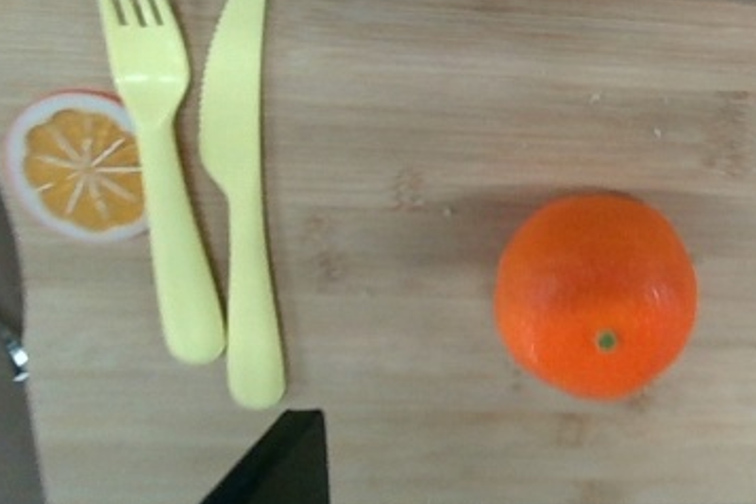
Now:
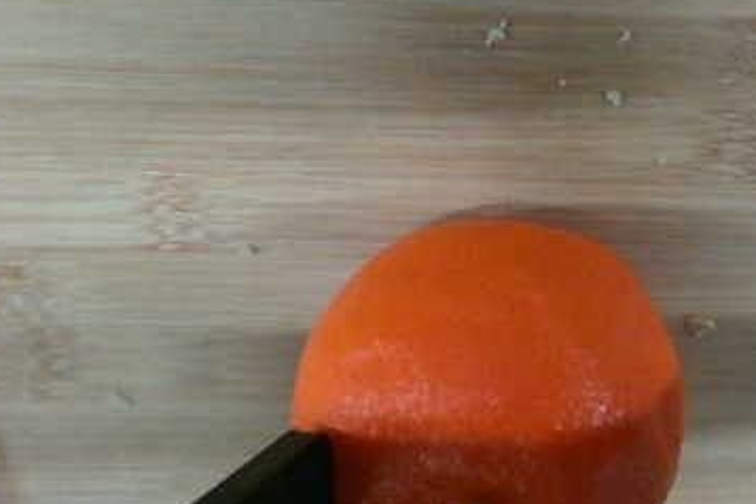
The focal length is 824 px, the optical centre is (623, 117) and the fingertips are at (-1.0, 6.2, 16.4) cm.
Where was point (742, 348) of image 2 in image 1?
[722, 272]
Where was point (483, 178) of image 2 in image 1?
[582, 174]
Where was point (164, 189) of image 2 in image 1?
[404, 176]
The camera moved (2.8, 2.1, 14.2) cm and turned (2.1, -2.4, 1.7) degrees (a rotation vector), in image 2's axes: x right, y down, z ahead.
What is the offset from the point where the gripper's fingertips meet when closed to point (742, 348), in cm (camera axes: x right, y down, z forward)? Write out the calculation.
Same point in image 1: (722, 272)
Lens distortion: small
Corrected for the turn = (722, 272) rotated by (-2.1, 2.4, -1.7) degrees = (763, 301)
Shift in y = 301 - 348 = -47 px
Pixels from centre = 301 - 117 = 184 px
Depth = (focal length * move down - pixels from centre * move ahead) / shift = (824 * 2.1 - 184 * 14.2) / (-47) = (1730.4 - 2612.8) / (-47) = -882.4 / (-47) = 18.8 cm
Right of the camera = (x - centre x) * depth / focal length = (742 - 623) * 18.8 / 824 = 2.7 cm
Down from the camera = (y - centre y) * depth / focal length = (348 - 117) * 18.8 / 824 = 5.3 cm
Offset = (right, down, depth) - fingertips = (2.7, 5.3, 18.8) - (-1.0, 6.2, 16.4) = (3.7, -0.9, 2.4) cm
Between the fingers? no
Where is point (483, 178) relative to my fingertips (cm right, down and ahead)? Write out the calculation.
Same point in image 1: (582, 174)
Lens distortion: small
Corrected for the turn = (582, 174) rotated by (-2.1, 2.4, -1.7) degrees = (619, 205)
Shift in x = 619 - 483 = 136 px
Pixels from centre = 619 - 623 = -4 px
Depth = (focal length * move right - pixels from centre * move ahead) / shift = (824 * 2.8 - (-4) * 14.2) / 136 = (2307.2 - (-56.8)) / 136 = 2364 / 136 = 17.4 cm
Right of the camera = (x - centre x) * depth / focal length = (483 - 623) * 17.4 / 824 = -3.0 cm
Down from the camera = (y - centre y) * depth / focal length = (178 - 117) * 17.4 / 824 = 1.3 cm
Offset = (right, down, depth) - fingertips = (-3.0, 1.3, 17.4) - (-1.0, 6.2, 16.4) = (-2.0, -4.9, 1.0) cm
Between the fingers? no
